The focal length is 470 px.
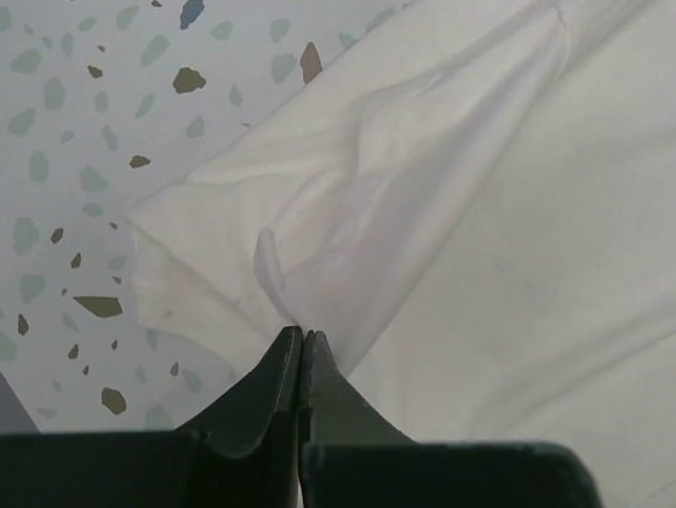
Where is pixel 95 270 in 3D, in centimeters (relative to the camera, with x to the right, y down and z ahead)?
(-15.1, 1.1, 28.9)

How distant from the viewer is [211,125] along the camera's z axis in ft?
0.902

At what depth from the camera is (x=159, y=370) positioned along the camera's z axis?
28.9cm

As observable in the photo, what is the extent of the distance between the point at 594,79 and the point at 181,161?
0.764ft

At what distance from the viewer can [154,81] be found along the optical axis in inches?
10.90

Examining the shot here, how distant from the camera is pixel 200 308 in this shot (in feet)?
0.920

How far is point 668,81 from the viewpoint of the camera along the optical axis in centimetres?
24.6

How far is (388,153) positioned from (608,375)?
0.171 meters

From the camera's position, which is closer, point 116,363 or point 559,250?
point 559,250

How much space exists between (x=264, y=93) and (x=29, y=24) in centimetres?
15.4

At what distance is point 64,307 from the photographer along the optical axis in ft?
0.963

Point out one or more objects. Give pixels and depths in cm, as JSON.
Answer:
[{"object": "white t-shirt", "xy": [516, 207], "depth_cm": 25.8}]

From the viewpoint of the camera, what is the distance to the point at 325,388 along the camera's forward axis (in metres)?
0.094

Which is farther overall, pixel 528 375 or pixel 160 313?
pixel 160 313

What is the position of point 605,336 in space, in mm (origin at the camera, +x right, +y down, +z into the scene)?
(146, 45, 258)

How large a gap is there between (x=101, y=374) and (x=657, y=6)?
37.7 centimetres

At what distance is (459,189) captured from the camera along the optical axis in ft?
0.821

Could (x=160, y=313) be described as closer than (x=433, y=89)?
No
